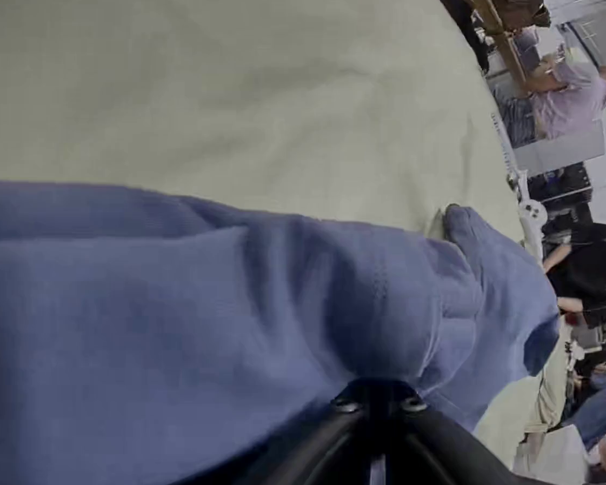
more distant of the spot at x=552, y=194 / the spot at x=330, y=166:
the spot at x=552, y=194
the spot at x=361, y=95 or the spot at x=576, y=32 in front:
the spot at x=361, y=95
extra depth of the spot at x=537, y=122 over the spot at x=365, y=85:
0.870 m
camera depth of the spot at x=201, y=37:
0.098 m
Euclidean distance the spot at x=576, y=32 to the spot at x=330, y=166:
7.937 m
